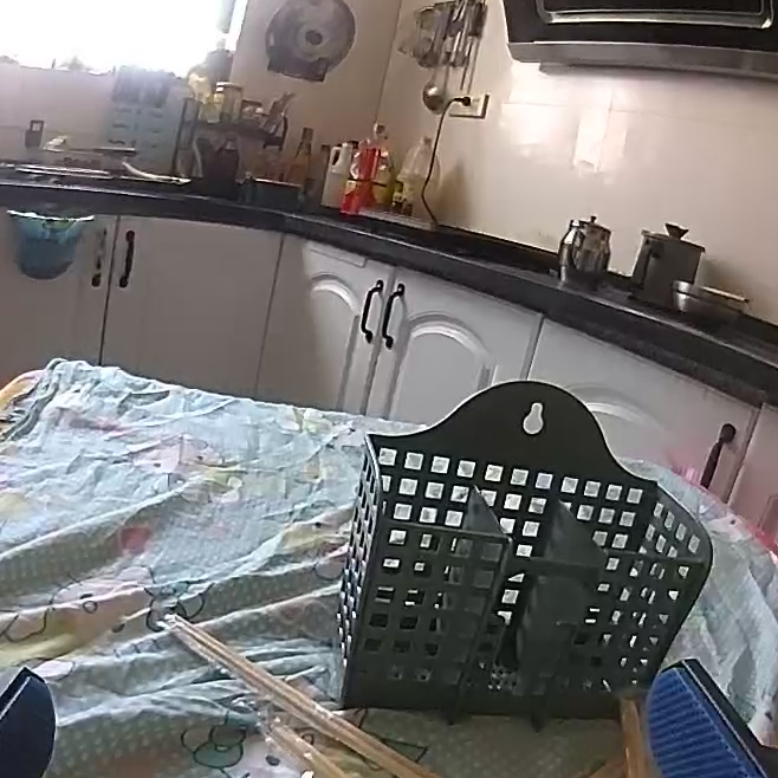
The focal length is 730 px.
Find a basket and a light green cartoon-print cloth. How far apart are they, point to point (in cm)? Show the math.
Basket: at (514, 574), depth ≈ 33.0 cm
Light green cartoon-print cloth: at (107, 499), depth ≈ 50.2 cm
Difference in the image plane ≈ 24.8 cm
Depth difference = 50.2 − 33.0 = 17.2 cm
Total distance = √(difference in the image plane² + depth difference²) = √(24.8² + 17.2²) = 30.2 cm
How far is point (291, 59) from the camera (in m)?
1.968
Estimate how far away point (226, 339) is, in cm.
170.6
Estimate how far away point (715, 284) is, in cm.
133.5
